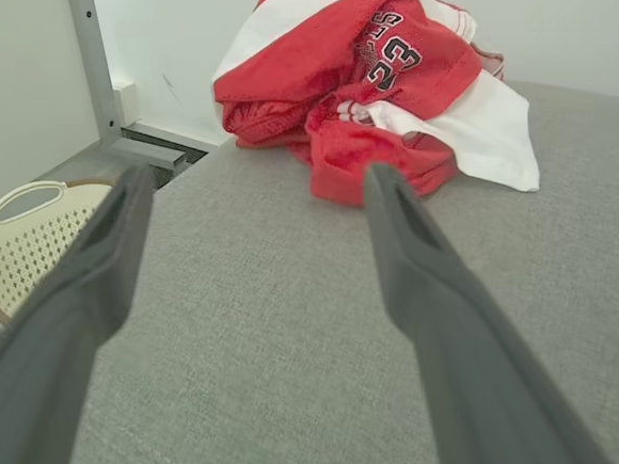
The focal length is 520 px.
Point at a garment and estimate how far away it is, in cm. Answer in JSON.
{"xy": [359, 82], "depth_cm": 36.0}
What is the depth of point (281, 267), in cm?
31.7
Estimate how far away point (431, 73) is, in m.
0.366
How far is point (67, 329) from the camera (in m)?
0.073
